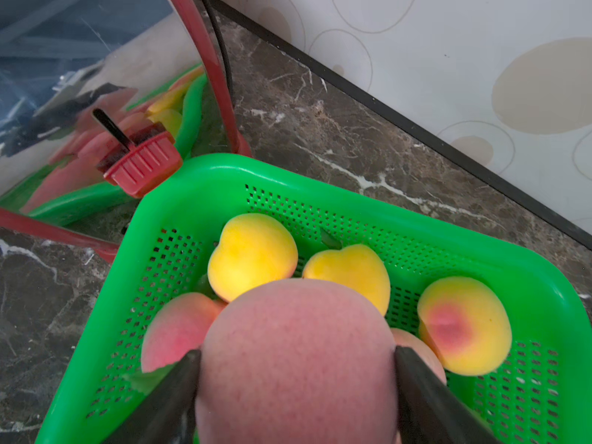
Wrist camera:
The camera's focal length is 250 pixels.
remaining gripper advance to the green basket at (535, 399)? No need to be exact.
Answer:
7 centimeters
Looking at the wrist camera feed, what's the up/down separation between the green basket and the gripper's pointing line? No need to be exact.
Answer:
down by 14 centimeters
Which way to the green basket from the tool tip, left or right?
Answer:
right
